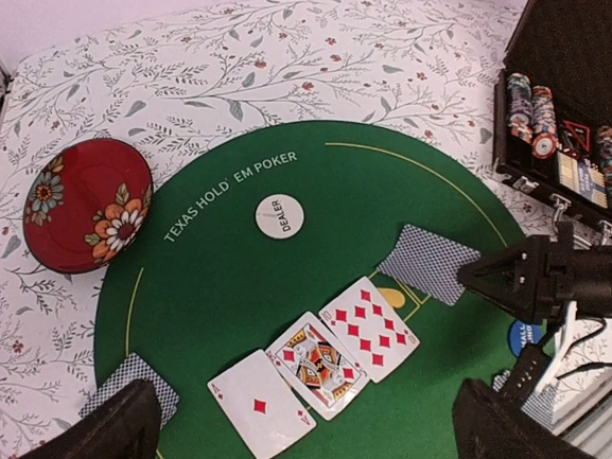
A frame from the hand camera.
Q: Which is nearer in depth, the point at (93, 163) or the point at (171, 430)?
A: The point at (171, 430), it seems.
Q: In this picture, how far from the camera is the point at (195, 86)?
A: 41.9 centimeters from the camera.
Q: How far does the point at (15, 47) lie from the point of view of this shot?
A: Approximately 40.0 centimeters.
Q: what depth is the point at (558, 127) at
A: 44.2 centimeters or so.
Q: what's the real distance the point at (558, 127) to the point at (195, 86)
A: My estimate is 52.5 centimeters.
